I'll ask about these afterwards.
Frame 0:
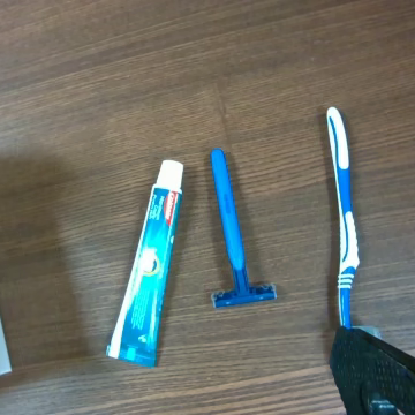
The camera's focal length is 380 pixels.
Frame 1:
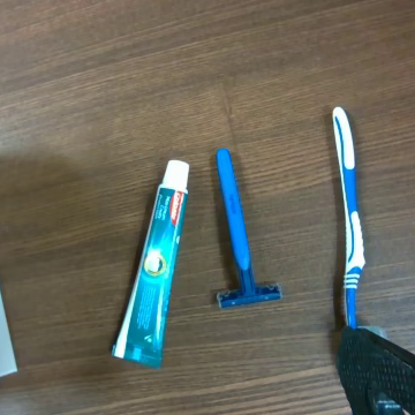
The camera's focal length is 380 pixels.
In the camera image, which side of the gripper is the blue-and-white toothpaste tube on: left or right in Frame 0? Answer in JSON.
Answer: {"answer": "left"}
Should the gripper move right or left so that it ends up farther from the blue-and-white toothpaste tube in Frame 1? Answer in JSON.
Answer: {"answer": "right"}
